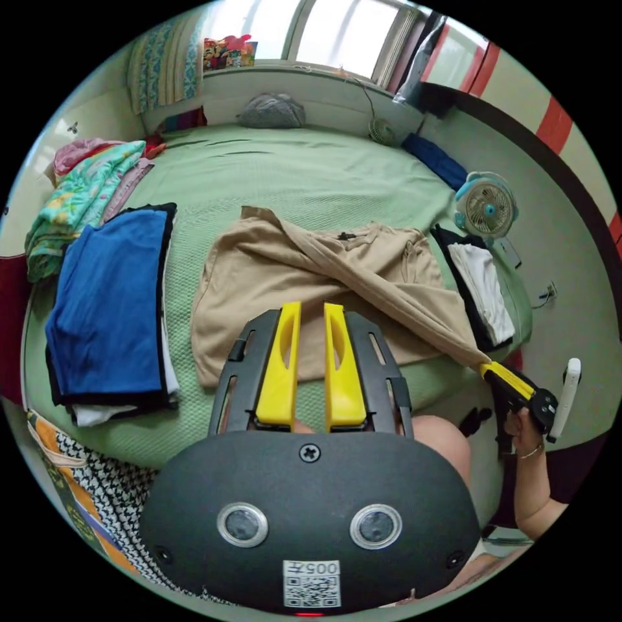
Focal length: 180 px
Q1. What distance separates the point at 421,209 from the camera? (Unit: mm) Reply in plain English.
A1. I'd say 494 millimeters.

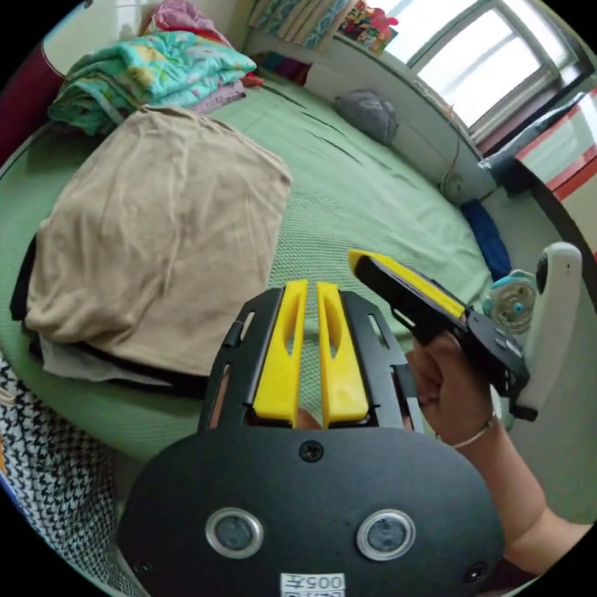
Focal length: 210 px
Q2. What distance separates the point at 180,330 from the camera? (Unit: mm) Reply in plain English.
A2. I'd say 183 millimeters.

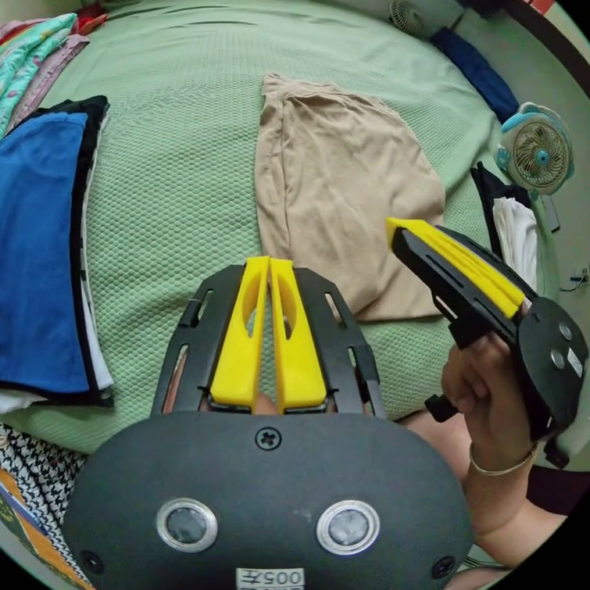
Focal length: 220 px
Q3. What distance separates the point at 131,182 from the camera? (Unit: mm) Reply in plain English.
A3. I'd say 180 millimeters.

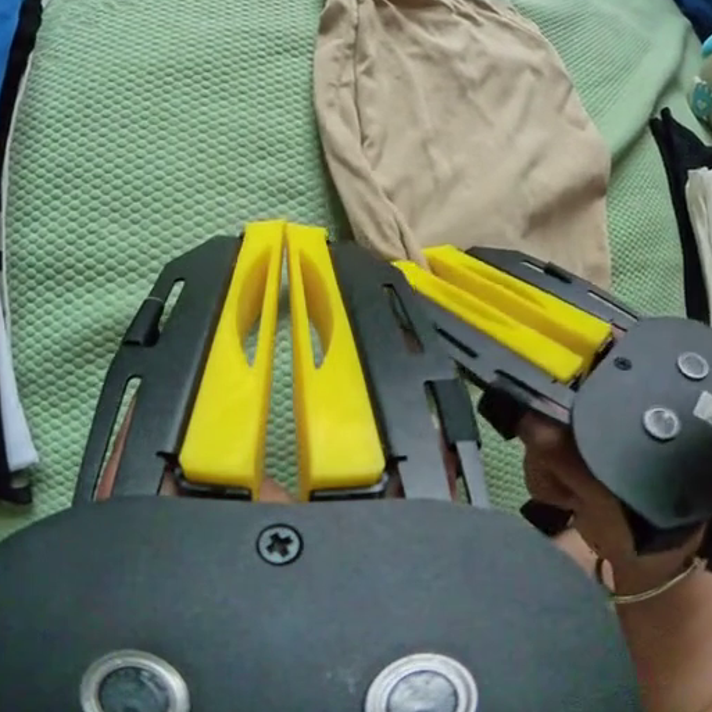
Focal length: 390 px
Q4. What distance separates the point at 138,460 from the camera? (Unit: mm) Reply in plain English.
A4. I'd say 65 millimeters.

